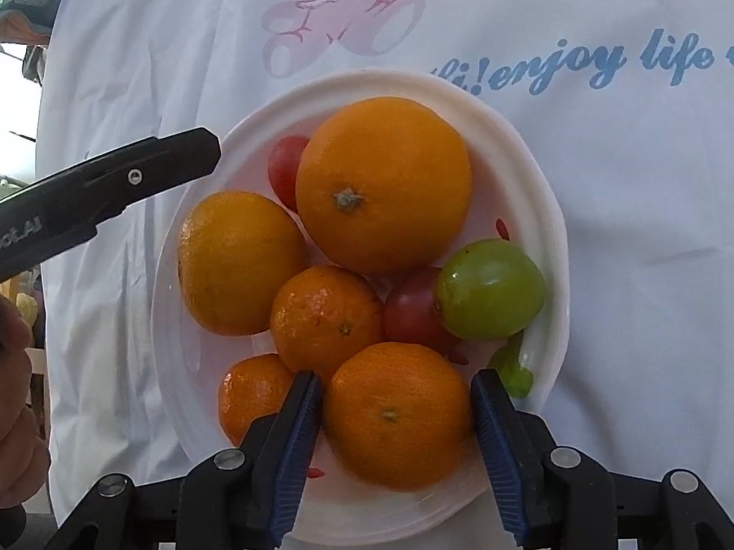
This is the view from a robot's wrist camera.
Check whether the width of the orange at (383, 180) is under 3 centimeters. Return a boolean.
False
Which is farther from the spot the photo was taken from, the orange at (383, 180) or the small red tomato at (286, 152)?
The small red tomato
the green fruit at (491, 288) broader than 6 centimeters
Return a boolean.
False
Roughly how far is the orange at (383, 180) from the small red tomato at (286, 152) in the actual scene (cm)?
Around 6.9 centimeters
How far is the green fruit at (491, 288) from me, looking through this camera (cm)?
Around 10.9 centimeters
